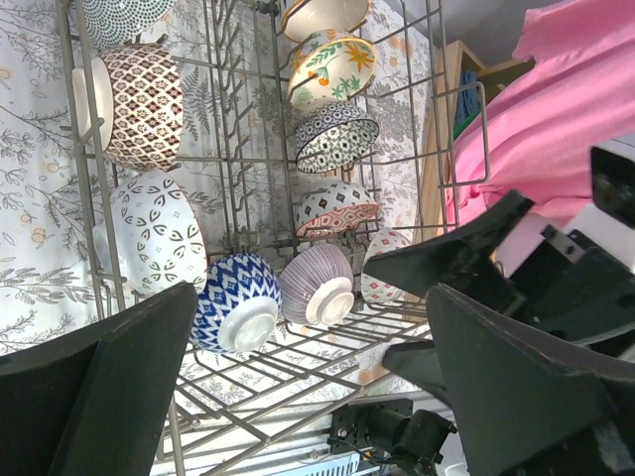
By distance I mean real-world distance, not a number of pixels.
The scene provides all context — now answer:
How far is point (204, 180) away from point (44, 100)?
0.570ft

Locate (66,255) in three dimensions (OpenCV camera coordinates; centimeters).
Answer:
(-24.8, 1.2, 38.6)

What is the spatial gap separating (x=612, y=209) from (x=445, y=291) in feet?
0.483

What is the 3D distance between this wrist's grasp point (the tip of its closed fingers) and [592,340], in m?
0.126

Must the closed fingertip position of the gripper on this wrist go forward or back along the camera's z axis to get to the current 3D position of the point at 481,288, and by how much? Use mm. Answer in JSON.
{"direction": "forward", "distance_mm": 112}

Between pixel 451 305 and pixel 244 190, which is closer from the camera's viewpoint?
pixel 451 305

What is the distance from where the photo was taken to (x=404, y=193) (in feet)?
2.392

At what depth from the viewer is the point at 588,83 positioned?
0.584m

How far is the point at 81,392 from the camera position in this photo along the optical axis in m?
0.081

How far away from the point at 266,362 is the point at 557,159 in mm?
631

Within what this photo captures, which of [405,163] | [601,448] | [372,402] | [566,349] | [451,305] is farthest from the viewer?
[405,163]

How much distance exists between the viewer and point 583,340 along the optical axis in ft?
0.545

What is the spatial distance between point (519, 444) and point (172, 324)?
0.105 m

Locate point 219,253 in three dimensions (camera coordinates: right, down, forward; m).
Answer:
(-0.120, 0.012, 0.485)

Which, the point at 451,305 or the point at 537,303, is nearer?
the point at 451,305

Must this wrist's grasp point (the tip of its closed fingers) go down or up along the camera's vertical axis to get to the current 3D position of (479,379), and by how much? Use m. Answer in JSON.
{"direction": "down", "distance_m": 0.019}

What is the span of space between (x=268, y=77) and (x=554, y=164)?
556 millimetres

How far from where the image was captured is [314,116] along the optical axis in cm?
45.8

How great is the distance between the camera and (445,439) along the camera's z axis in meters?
0.549

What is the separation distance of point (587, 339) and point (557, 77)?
586mm

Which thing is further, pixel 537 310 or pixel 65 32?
pixel 65 32

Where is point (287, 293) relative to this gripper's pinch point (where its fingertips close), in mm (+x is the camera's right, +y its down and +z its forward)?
(-30, 38, 299)

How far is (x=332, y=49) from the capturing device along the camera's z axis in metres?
0.505

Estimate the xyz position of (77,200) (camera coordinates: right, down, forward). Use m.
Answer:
(-0.240, -0.043, 0.392)

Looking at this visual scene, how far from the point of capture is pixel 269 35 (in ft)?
1.712

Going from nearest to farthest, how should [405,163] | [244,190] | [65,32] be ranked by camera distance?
[65,32]
[244,190]
[405,163]

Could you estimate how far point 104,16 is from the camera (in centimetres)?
29.9
